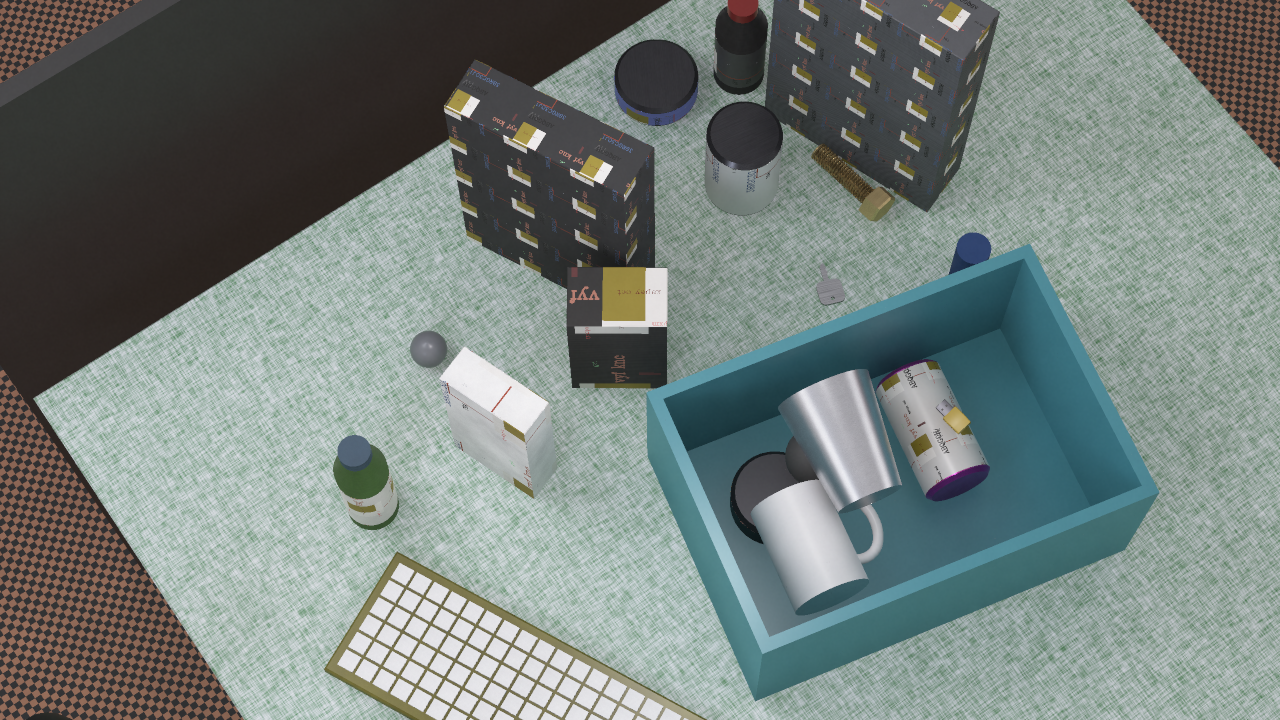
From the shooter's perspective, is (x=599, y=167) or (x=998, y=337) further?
(x=998, y=337)

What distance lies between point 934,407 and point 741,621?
0.978 feet

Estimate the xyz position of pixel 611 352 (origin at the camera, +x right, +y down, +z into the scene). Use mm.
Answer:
(-27, -7, 2242)

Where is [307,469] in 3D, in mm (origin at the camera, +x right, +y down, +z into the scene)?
(-319, 105, 2301)

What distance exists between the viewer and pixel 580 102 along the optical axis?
2.44m

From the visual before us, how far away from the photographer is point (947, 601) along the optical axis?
7.083 feet

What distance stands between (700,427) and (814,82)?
355mm

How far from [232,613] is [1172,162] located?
3.378ft

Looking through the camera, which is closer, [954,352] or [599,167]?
[599,167]

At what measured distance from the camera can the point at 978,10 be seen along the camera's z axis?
2124 millimetres

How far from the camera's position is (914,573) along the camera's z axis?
7.396 feet

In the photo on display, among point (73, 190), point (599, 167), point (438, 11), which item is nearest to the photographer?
point (599, 167)

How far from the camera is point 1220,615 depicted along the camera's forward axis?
7.349 feet

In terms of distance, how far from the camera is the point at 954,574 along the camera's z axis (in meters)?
2.08

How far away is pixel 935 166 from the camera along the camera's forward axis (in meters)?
2.30

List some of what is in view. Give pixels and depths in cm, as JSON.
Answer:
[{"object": "box", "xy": [548, 179], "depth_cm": 215.0}]

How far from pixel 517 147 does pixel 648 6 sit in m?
0.65

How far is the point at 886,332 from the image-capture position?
222.3 centimetres
